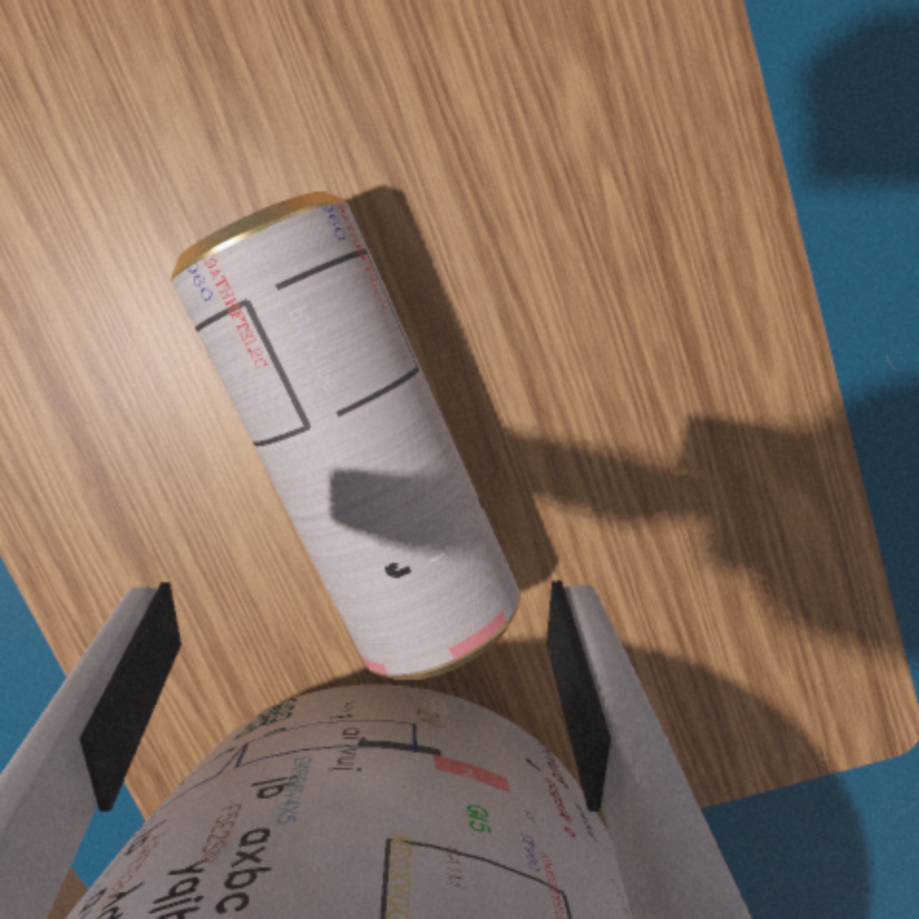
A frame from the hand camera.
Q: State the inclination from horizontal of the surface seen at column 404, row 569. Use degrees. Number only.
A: 6
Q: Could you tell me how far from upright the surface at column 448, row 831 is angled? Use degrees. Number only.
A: 7
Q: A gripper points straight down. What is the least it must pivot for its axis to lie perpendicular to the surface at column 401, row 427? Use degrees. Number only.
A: 41
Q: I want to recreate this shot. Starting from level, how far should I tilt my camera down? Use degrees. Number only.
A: 75
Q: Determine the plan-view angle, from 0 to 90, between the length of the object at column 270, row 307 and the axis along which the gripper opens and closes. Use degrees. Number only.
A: 66
